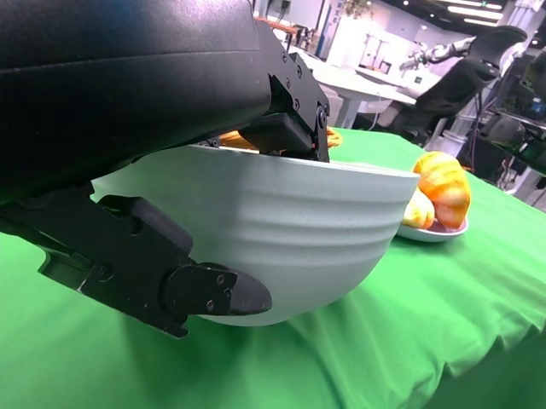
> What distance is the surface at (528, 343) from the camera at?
The distance from the camera to the surface at (528, 343) is 32.4 cm.
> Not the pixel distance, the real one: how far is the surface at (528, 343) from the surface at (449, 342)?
The distance of the surface at (528, 343) from the surface at (449, 342) is about 10.8 cm.
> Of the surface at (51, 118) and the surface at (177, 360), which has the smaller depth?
Of the surface at (51, 118) and the surface at (177, 360), the shallower in depth is the surface at (51, 118).
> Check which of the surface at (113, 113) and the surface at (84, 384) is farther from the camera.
Between the surface at (84, 384) and the surface at (113, 113), the one that lies farther from the camera is the surface at (84, 384).
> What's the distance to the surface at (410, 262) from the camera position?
Looking through the camera, the surface at (410, 262) is about 38.1 cm away.
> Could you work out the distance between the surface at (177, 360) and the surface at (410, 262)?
The surface at (177, 360) and the surface at (410, 262) are 27.8 cm apart.
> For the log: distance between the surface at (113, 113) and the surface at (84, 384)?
Measured in 3D, the distance from the surface at (113, 113) to the surface at (84, 384) is 17.4 cm.
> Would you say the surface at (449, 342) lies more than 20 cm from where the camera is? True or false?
True.
